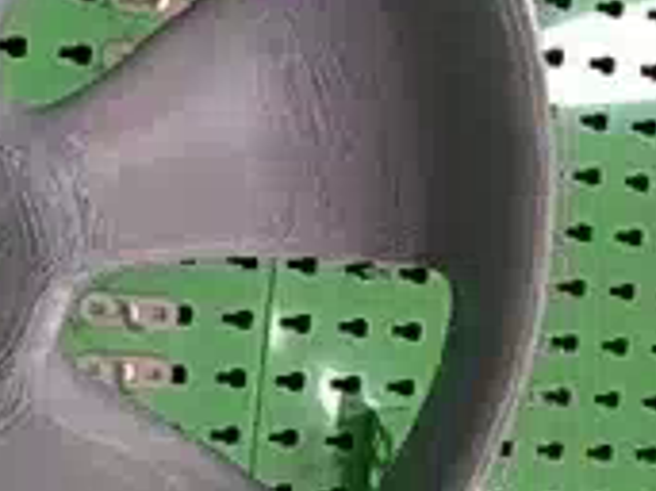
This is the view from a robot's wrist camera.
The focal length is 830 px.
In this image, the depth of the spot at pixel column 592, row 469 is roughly 0.782m.
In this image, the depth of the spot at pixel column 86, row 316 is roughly 0.658m.
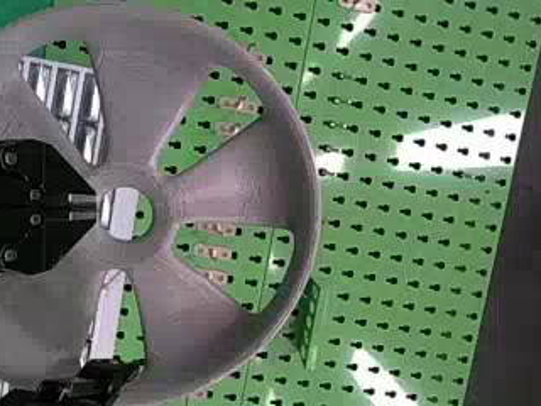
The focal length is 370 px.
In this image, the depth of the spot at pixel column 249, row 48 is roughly 0.727m.
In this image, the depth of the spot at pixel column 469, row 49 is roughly 0.798m.
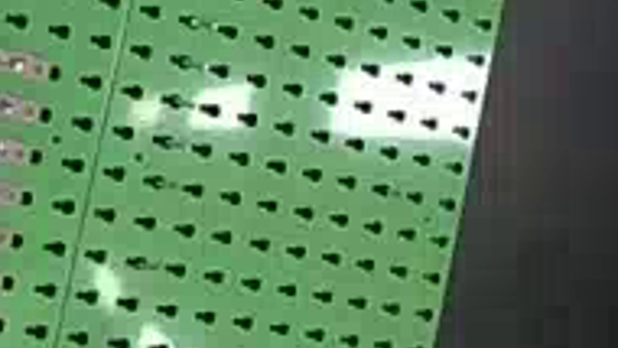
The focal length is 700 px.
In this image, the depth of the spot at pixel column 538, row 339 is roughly 1.160m.
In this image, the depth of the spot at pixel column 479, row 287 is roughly 1.111m.
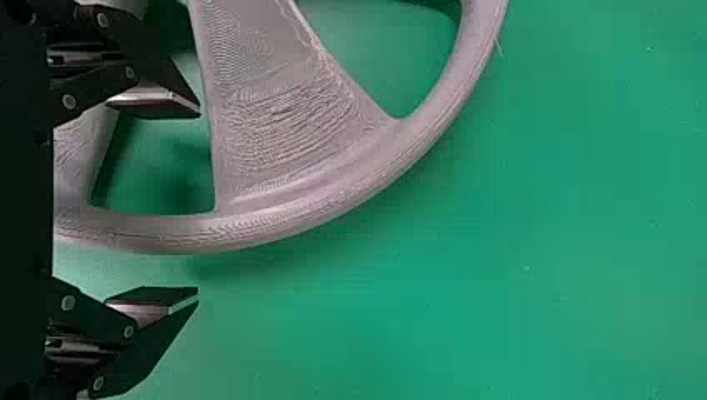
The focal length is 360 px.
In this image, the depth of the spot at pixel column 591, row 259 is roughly 0.236m.
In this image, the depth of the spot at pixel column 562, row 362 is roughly 0.230m.
